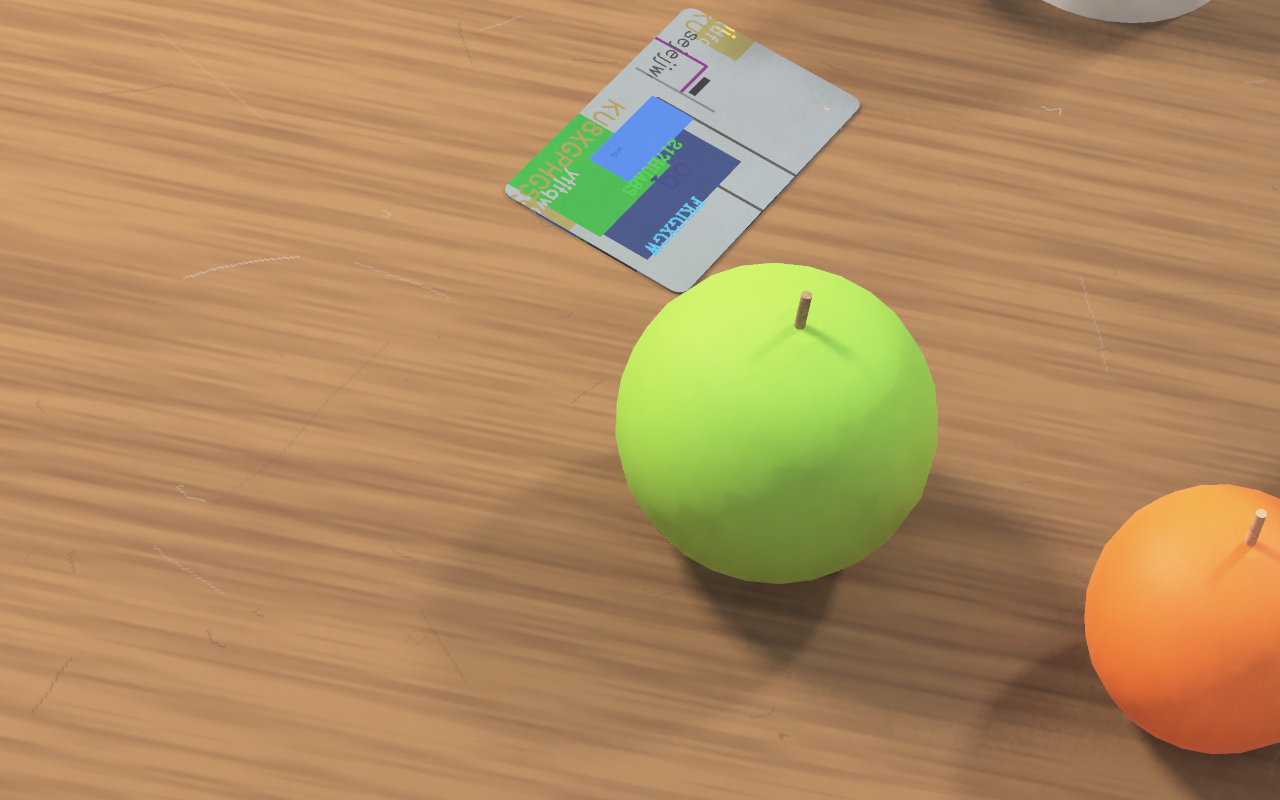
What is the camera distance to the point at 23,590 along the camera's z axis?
0.892 m

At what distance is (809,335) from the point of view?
34.65 inches

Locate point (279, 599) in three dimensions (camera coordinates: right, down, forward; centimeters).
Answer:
(-8.1, 4.5, 90.0)

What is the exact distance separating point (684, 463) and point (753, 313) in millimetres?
37

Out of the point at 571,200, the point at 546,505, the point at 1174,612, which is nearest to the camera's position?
the point at 1174,612

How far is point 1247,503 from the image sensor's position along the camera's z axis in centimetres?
88.2

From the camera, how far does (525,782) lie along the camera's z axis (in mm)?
876

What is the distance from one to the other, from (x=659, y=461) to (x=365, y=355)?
9.8 centimetres

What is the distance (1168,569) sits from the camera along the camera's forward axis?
34.30 inches

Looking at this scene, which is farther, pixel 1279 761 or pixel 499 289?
pixel 499 289

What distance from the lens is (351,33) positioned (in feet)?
3.339

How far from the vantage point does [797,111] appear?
1.018 metres

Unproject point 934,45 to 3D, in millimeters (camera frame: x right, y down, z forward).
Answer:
(76, -92, 1041)

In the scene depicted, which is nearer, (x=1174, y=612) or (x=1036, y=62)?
(x=1174, y=612)

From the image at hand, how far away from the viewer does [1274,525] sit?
2.880ft

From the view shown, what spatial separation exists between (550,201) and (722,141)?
1.98 inches

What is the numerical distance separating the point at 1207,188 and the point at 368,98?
21.4 centimetres

